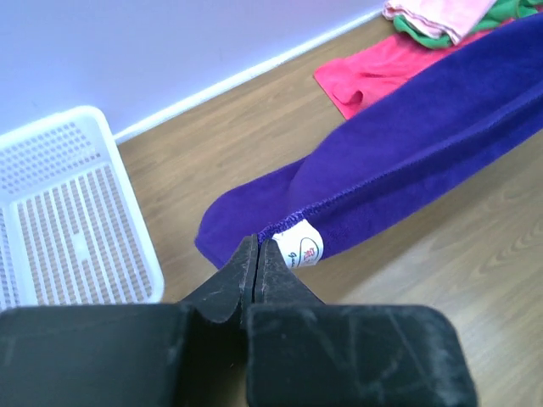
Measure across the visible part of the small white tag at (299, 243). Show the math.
Physical size ≈ 2.1 cm
Edges: (291, 227), (310, 264)
Apparent size = √((310 - 291)² + (264 - 227)²) = 42 px
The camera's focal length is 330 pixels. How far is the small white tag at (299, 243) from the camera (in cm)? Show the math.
Distance = focal length · physical size / apparent size = 330 · 2.1 / 42 = 16.5 cm
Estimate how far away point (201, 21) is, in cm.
51.0
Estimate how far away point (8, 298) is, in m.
0.482
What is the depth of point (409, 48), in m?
0.650
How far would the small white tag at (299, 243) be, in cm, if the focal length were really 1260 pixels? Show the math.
Distance = focal length · physical size / apparent size = 1260 · 2.1 / 42 = 63.0 cm
